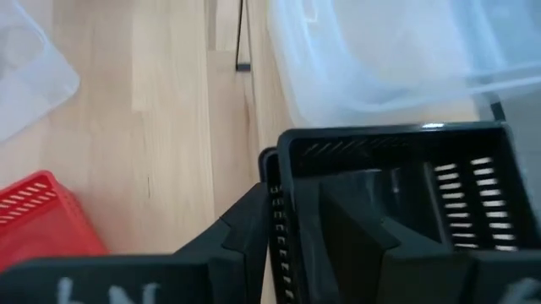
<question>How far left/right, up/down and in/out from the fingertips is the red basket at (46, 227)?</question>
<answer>25.6 cm left, 12.6 cm down, 15.4 cm forward</answer>
